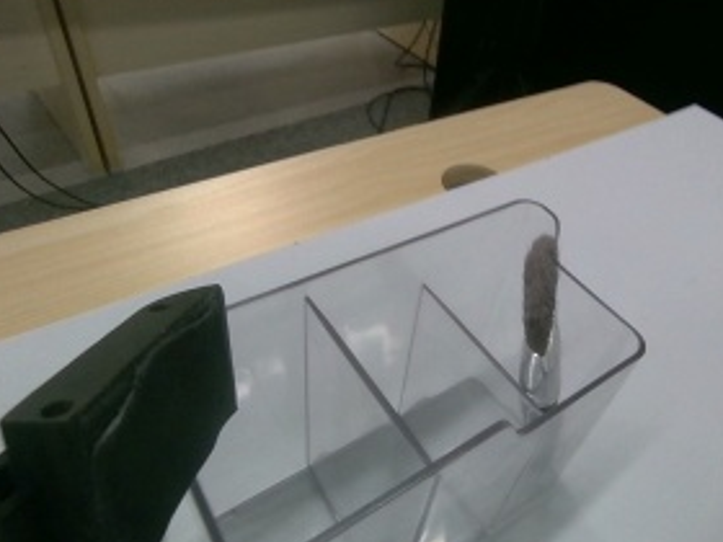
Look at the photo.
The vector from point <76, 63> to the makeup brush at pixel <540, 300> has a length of 1325 mm.
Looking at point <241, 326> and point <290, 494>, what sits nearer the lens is point <241, 326>.
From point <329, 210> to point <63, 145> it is 1395 mm.
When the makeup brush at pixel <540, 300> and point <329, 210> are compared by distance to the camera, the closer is the makeup brush at pixel <540, 300>.
